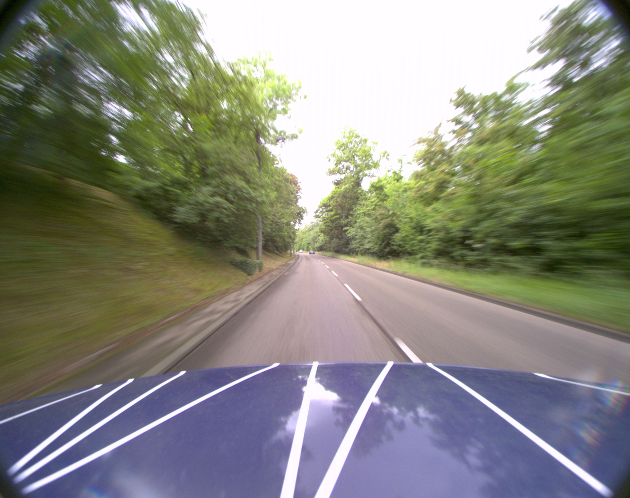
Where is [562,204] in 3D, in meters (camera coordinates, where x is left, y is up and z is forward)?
(-6.17, 1.19, 5.56)

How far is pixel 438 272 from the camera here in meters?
10.5

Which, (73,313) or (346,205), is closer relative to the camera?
(73,313)

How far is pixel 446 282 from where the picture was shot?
8696 mm

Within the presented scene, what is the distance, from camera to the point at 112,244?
644 centimetres

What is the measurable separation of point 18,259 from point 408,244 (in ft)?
50.5

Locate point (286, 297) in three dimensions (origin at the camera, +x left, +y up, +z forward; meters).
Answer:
(1.06, -1.66, 7.94)

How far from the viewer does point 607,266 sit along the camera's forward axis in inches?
217

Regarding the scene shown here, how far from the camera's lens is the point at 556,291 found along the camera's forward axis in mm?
5711

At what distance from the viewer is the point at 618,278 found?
4809 mm

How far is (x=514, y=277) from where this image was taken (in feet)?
23.7

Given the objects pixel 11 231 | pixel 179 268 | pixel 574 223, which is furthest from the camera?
pixel 179 268

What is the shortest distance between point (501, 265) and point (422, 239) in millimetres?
5038

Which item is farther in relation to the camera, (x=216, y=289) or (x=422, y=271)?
(x=422, y=271)

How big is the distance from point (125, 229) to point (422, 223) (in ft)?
46.5

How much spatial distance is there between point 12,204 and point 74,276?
9.71ft

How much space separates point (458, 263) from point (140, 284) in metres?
12.4

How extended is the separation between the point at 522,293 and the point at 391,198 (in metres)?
13.1

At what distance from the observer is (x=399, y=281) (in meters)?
10.8

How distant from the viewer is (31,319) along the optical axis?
3.29m

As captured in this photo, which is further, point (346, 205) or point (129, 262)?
point (346, 205)

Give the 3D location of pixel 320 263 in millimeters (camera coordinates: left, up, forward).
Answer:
(-465, -1407, 26495)

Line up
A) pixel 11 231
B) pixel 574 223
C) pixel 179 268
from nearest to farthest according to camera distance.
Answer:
pixel 11 231
pixel 574 223
pixel 179 268
